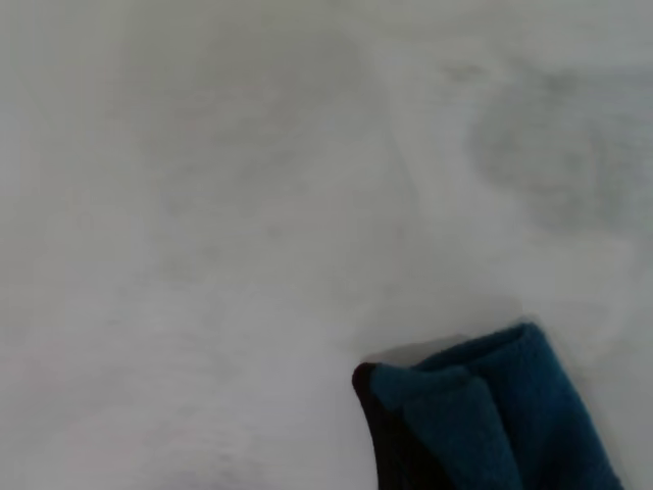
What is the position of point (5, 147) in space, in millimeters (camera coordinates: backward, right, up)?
(-197, -103, 31)

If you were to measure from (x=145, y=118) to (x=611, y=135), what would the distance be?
14.6 cm

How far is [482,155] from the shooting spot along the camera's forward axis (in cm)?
19.4

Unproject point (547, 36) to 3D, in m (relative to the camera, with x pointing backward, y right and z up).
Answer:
(-0.194, 0.066, 0.065)

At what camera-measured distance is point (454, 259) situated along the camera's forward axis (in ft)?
0.64

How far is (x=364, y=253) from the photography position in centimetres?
19.5

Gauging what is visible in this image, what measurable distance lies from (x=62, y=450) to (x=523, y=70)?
0.618 feet

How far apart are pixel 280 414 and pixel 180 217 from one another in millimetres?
70

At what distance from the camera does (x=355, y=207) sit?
0.640 ft

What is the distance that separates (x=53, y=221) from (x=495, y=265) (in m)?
0.14

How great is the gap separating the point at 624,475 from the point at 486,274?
7.8 cm

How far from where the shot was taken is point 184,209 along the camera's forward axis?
19.6cm

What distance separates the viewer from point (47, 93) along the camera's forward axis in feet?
0.64

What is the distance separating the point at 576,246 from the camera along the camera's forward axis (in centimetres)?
19.5

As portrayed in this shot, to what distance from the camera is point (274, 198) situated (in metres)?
0.20

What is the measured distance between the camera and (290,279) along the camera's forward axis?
196 mm

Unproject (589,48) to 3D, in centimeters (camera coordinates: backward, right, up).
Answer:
(-19.4, 7.9, 6.1)
